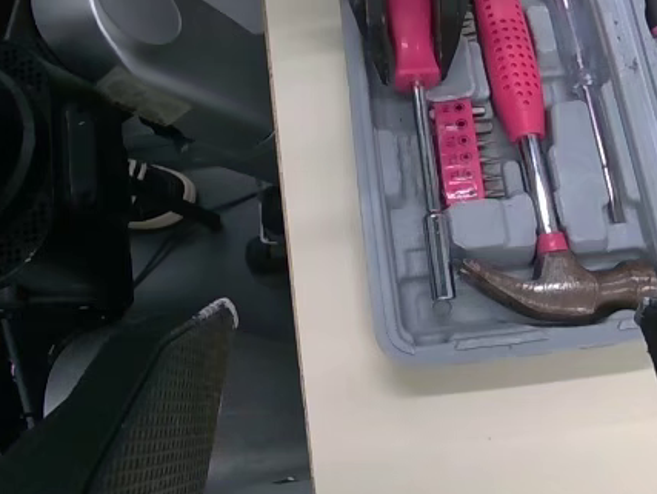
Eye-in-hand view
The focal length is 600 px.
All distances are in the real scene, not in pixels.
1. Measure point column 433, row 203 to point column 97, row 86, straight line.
Best guess: 0.25 m.
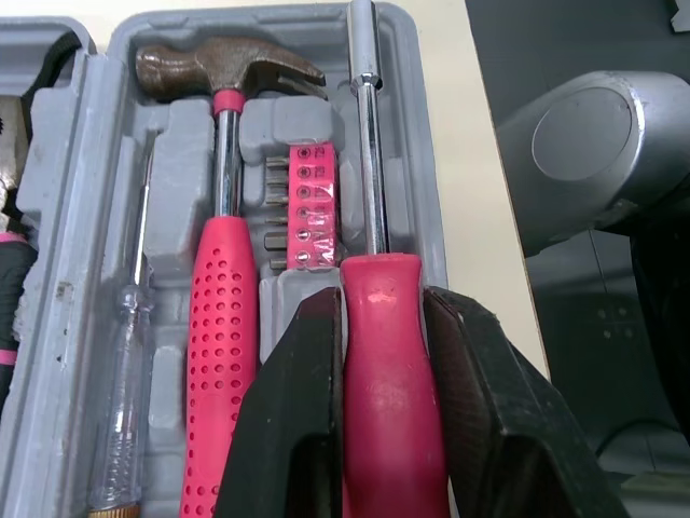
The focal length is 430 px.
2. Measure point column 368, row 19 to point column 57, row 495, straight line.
Best guess: 0.16 m.
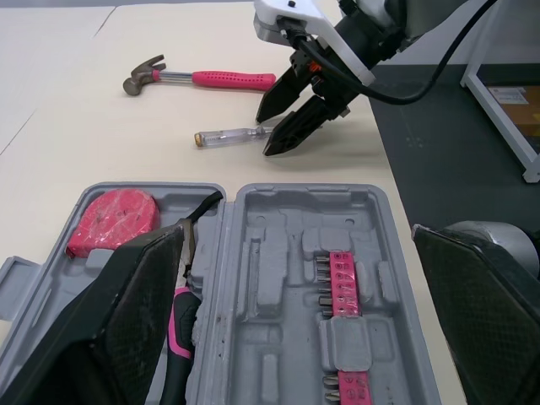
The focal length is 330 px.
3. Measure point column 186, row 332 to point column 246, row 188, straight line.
Best guess: 0.12 m.
